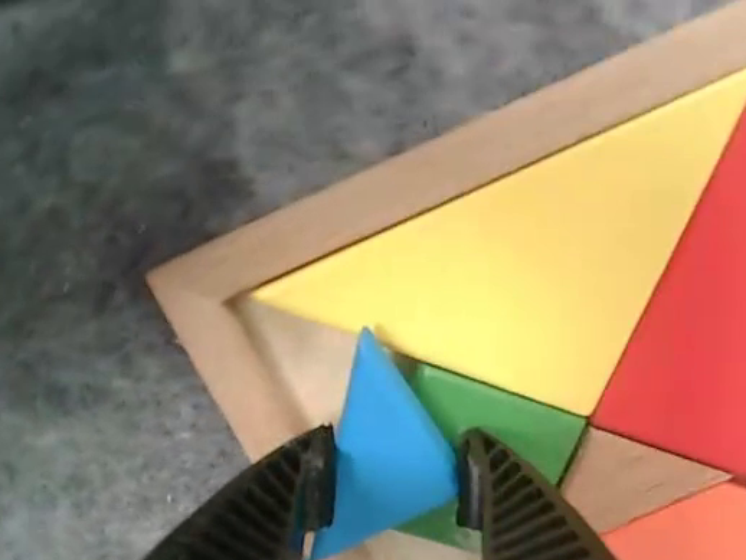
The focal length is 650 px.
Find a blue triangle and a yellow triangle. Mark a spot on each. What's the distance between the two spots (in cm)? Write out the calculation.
Blue triangle: at (383, 431), depth ≈ 11.8 cm
Yellow triangle: at (527, 274), depth ≈ 12.4 cm
Gap across the image ≈ 4.0 cm
Depth gap = 12.4 − 11.8 = 0.6 cm
Total distance = √(gap across the image² + depth gap²) = √(4.0² + 0.6²) = 4.0 cm
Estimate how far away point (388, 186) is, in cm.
11.7
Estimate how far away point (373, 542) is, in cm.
14.4
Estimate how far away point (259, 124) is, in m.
0.119
